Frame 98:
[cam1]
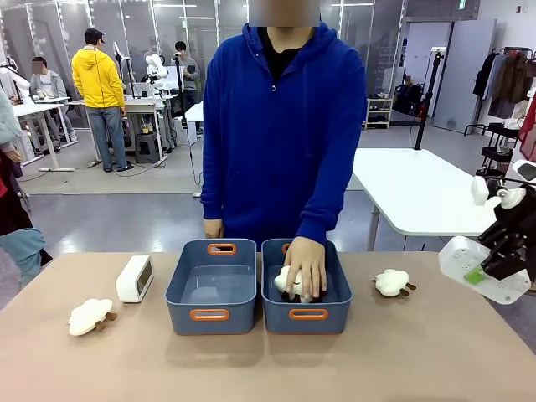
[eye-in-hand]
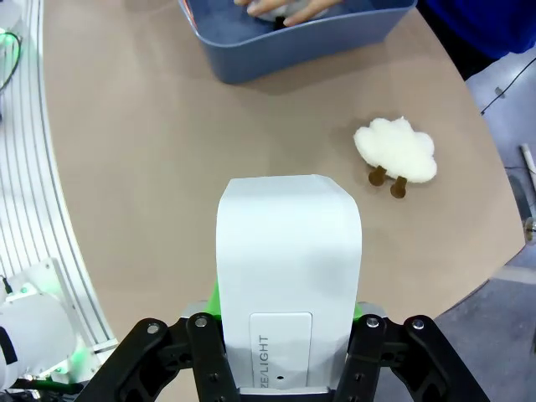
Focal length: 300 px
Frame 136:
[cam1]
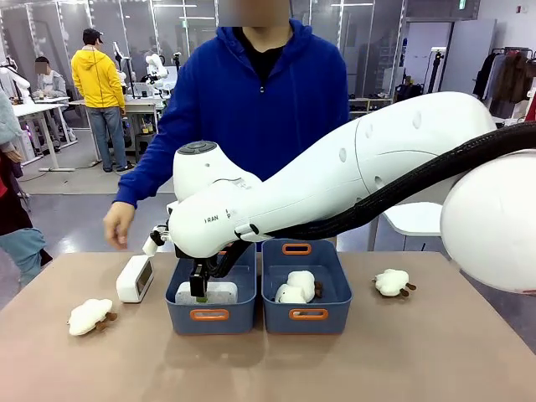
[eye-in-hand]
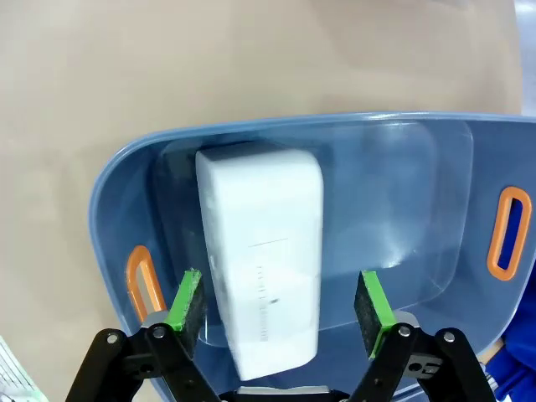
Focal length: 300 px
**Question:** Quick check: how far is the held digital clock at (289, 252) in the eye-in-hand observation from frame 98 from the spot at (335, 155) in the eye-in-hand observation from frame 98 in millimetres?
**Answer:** That's roughly 284 millimeters.

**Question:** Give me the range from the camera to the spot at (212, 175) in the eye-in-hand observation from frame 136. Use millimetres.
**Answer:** Looks like 128 millimeters.

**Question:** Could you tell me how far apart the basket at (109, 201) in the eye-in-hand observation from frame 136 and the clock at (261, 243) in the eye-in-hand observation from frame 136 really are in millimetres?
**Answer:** It's about 67 millimeters.

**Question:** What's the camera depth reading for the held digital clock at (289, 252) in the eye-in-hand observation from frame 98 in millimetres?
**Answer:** I'd estimate 91 millimeters.

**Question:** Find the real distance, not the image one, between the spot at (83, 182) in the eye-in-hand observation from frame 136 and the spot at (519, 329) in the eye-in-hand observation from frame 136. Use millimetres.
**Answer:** roughly 605 millimeters

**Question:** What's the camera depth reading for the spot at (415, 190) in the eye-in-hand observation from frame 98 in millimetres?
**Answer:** Roughly 356 millimeters.

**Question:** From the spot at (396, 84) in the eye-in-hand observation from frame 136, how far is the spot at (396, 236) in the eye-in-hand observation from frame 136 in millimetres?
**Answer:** Around 124 millimeters.

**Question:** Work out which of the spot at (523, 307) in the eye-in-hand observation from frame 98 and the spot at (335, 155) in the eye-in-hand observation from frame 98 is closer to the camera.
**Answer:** The spot at (335, 155) in the eye-in-hand observation from frame 98 is closer.

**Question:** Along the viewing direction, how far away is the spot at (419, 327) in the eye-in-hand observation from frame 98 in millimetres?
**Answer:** Its depth is about 96 millimeters.

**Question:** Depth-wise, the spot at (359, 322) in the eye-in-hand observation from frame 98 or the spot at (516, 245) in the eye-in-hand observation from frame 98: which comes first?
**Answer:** It looks like the spot at (359, 322) in the eye-in-hand observation from frame 98 is nearer.

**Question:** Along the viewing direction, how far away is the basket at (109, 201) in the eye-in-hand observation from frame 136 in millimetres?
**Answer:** The depth is 117 millimeters.

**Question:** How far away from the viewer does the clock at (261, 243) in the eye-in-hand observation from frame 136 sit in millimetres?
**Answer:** I'd say 126 millimeters.

